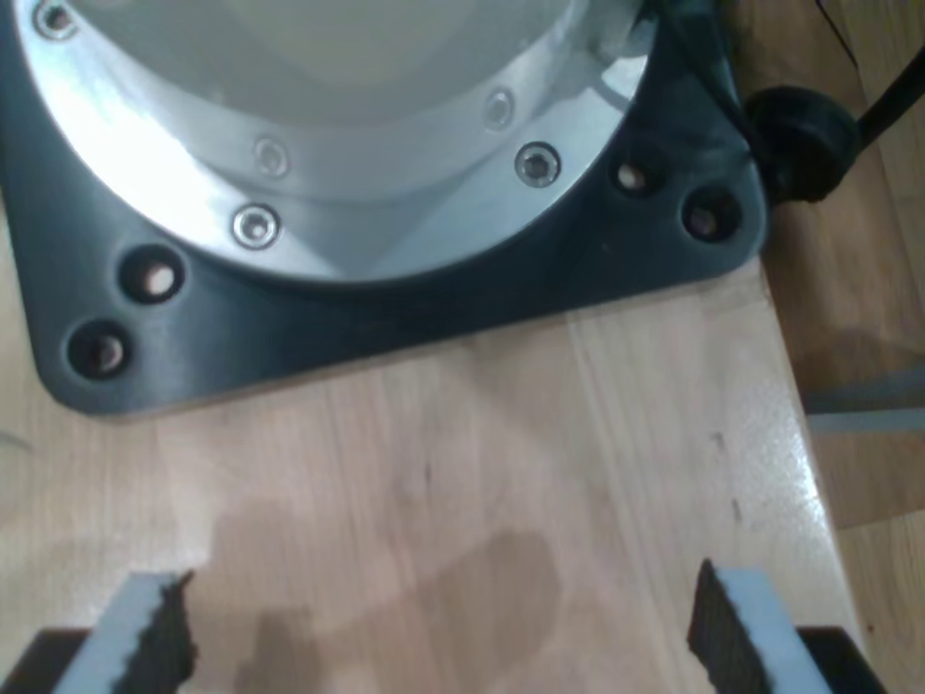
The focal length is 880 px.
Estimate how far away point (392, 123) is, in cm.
14.1
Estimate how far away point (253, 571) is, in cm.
17.5
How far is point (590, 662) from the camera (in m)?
0.178
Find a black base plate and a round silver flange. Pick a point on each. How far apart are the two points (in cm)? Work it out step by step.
Black base plate: at (233, 331), depth: about 17.5 cm
Round silver flange: at (377, 206), depth: about 16.7 cm
Offset in the image plane: about 3.8 cm
Depth offset = 17.5 - 16.7 = 0.8 cm
Distance = sqrt(offset in the image plane^2 + depth offset^2) = sqrt(3.8^2 + 0.8^2) = 3.9 cm
